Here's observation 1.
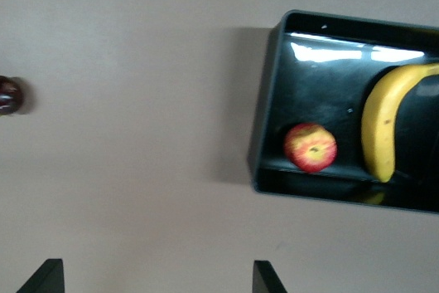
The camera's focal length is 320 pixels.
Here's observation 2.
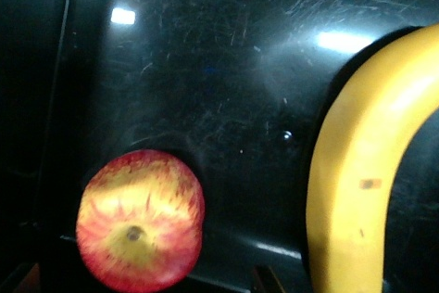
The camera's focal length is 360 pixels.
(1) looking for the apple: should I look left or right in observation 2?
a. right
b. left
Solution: b.
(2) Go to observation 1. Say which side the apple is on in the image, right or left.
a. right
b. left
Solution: a.
